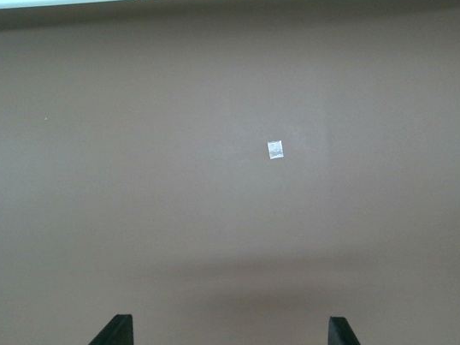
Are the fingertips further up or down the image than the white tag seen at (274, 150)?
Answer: Down.
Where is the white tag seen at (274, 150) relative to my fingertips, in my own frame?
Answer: Right: 4.9 centimeters, then up: 10.9 centimeters, then forward: 42.8 centimeters.
